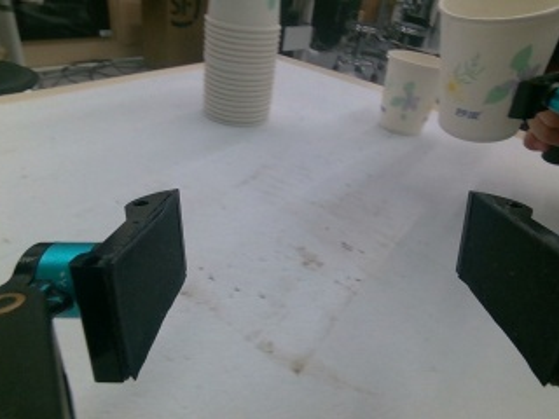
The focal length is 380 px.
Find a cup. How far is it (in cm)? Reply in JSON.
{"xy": [413, 70], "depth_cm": 39.6}
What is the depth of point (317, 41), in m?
3.433
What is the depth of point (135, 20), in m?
2.666
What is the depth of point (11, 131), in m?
0.311
